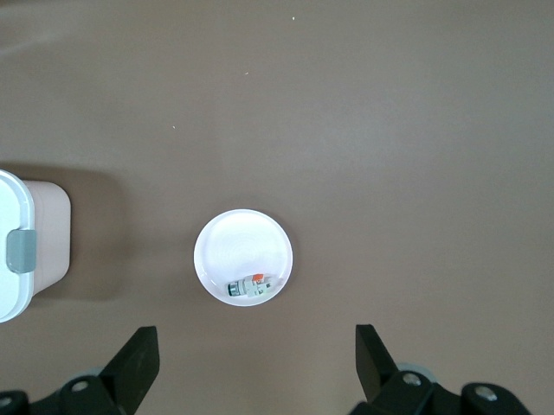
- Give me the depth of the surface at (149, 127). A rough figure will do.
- Along the camera's viewing axis, the surface at (149, 127) is 25 inches out.
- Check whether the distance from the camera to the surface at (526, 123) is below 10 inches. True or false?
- False
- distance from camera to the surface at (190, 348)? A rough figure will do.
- From the look of it, the surface at (190, 348) is 26 inches from the camera.
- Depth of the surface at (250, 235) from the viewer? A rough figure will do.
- The surface at (250, 235) is at a depth of 25 inches.
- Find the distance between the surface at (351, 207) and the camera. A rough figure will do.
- The surface at (351, 207) appears at a camera distance of 25 inches.
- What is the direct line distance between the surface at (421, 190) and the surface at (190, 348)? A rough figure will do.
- The estimated distance from the surface at (190, 348) to the surface at (421, 190) is 21 inches.
